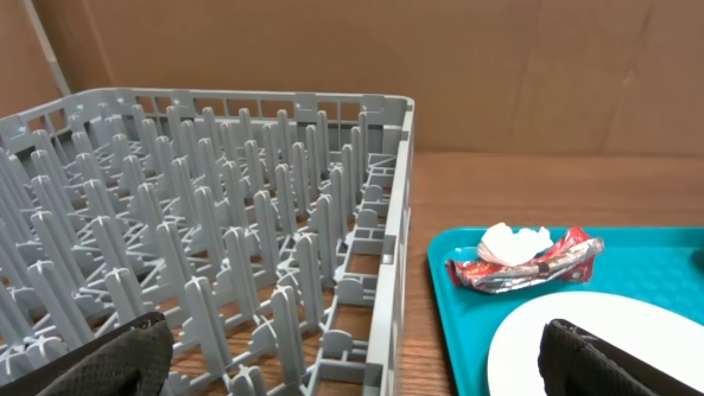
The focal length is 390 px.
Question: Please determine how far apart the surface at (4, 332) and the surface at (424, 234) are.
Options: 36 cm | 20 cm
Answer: 36 cm

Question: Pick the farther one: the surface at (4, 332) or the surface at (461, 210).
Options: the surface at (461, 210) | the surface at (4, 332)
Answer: the surface at (461, 210)

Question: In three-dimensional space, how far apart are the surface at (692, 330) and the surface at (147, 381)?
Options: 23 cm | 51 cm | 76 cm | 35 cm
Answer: 35 cm

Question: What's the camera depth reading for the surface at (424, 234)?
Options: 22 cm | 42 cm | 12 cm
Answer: 42 cm

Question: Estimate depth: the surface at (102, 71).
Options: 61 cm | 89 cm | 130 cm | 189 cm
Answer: 61 cm

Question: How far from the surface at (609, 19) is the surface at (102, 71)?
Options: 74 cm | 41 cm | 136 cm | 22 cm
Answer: 74 cm

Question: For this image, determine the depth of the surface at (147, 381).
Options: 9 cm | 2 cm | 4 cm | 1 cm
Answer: 9 cm

